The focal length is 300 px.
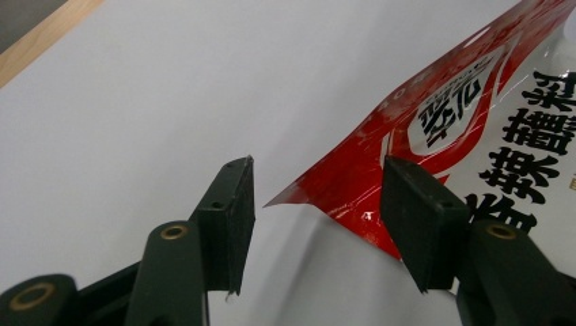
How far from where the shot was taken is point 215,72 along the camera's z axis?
21.2 centimetres

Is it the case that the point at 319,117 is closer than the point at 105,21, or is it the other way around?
the point at 319,117

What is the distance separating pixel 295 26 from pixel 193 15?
9.2 centimetres

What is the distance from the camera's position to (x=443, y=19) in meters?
0.204

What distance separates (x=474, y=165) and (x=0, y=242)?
0.265m

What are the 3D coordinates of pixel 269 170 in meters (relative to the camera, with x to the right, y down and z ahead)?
(-0.011, 0.004, 0.168)

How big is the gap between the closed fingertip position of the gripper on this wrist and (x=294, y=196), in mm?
35

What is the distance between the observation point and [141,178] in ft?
0.584

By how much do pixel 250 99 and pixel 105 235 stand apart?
0.385 feet

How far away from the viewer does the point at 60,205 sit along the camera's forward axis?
17.8 cm

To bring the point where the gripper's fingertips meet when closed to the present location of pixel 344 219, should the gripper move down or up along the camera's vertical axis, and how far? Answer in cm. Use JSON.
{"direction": "down", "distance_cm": 2.0}

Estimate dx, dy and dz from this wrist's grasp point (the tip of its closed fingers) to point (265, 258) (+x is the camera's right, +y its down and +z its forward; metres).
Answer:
(-0.021, 0.040, 0.032)

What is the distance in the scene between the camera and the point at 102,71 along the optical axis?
0.231 meters

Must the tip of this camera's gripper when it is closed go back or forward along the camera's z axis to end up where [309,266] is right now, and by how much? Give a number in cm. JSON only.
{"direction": "forward", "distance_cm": 2.7}

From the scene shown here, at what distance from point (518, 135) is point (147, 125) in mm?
217

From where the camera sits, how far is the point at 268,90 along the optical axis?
197 millimetres

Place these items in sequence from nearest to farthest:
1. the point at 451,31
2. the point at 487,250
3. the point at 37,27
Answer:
the point at 487,250, the point at 451,31, the point at 37,27

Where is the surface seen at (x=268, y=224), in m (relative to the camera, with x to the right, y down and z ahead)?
(-0.011, 0.032, 0.153)

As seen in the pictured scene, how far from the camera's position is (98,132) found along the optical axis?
20.1 centimetres

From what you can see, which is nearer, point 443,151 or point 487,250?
point 487,250

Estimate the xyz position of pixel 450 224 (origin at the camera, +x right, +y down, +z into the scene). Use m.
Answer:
(0.038, 0.014, 0.068)

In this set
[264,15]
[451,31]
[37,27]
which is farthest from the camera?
[37,27]

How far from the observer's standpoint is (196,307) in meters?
0.049

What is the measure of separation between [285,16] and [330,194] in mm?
156

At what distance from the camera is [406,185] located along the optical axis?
0.275 feet

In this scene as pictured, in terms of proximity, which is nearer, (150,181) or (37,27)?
(150,181)

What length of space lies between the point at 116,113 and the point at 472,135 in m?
0.225
